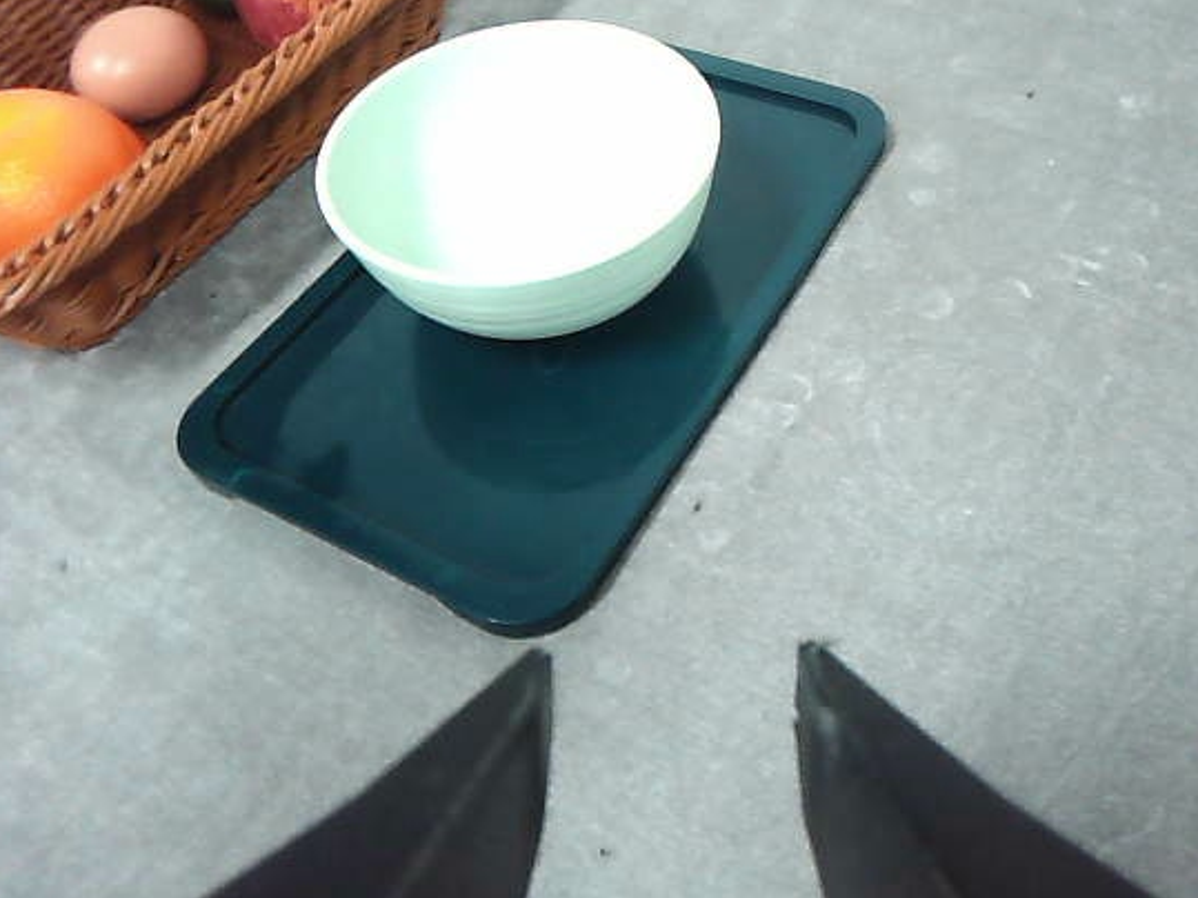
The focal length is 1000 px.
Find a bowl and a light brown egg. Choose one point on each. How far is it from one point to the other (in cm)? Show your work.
Bowl: pixel (514, 178), depth ≈ 38.6 cm
Light brown egg: pixel (141, 61), depth ≈ 42.1 cm
Gap across the image ≈ 17.1 cm
Depth gap = 42.1 - 38.6 = 3.5 cm
Total distance = √(gap across the image² + depth gap²) = √(17.1² + 3.5²) = 17.5 cm
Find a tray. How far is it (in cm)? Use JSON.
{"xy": [481, 467], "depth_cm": 33.1}
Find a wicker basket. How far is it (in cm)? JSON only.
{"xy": [16, 5], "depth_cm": 44.8}
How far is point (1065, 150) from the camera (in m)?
0.403
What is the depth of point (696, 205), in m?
0.322
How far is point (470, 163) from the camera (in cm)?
37.9
